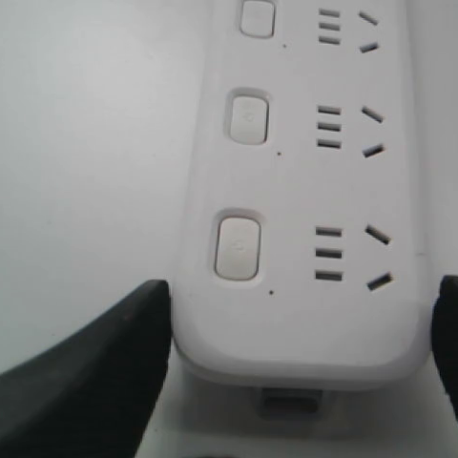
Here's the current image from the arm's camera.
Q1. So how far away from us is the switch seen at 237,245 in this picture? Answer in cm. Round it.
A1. Roughly 12 centimetres

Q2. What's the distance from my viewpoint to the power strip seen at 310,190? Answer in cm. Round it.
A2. Roughly 13 centimetres

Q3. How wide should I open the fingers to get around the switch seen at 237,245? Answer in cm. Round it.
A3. Roughly 1 centimetre

